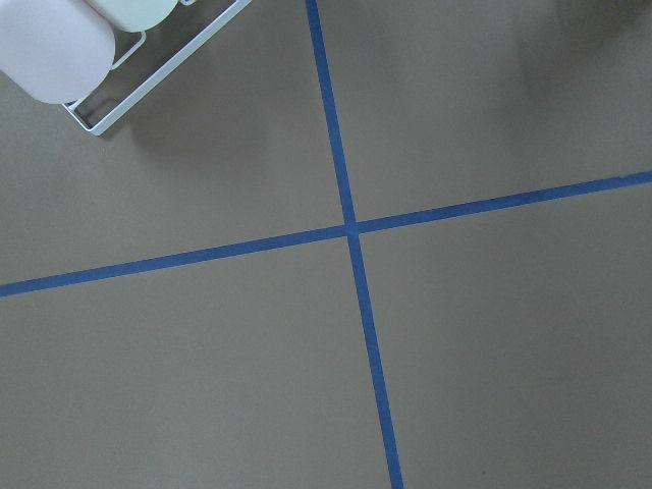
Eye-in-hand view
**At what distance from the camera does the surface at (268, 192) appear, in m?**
I'd say 0.406 m.

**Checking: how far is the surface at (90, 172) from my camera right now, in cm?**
I'd say 41.1 cm.

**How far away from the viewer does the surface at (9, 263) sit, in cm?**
That's 40.9 cm.

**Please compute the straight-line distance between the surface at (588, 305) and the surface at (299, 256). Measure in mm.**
245 mm

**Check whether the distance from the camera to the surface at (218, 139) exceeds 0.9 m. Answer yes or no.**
No

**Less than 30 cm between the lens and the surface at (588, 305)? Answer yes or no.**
No

